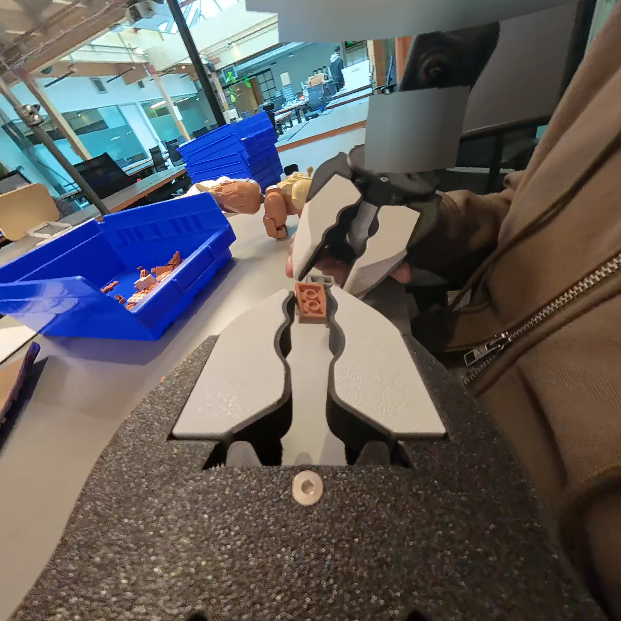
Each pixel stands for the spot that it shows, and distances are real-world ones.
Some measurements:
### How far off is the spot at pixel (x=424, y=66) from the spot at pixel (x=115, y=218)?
roughly 51.6 cm

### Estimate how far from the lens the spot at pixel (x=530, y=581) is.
roughly 3.9 cm

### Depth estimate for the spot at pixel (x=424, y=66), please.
roughly 15.5 cm

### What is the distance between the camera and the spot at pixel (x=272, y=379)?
roughly 7.7 cm

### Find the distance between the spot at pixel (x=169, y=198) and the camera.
roughly 255.9 cm

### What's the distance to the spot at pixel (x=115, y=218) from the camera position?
roughly 46.2 cm

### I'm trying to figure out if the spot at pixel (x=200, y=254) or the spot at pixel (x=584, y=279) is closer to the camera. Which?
the spot at pixel (x=584, y=279)

